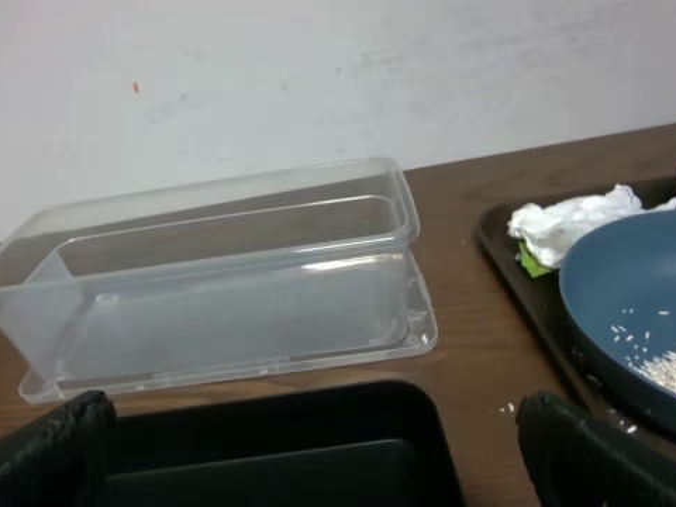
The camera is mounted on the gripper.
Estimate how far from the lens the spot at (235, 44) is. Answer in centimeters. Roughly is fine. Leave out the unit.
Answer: 52
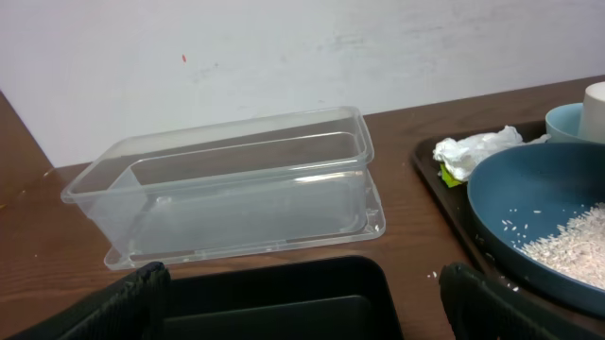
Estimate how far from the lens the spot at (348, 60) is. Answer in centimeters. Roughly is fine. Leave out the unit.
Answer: 56
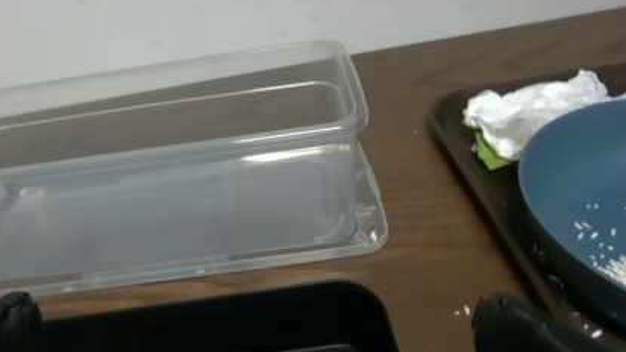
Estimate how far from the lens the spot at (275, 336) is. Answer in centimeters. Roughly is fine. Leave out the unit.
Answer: 27
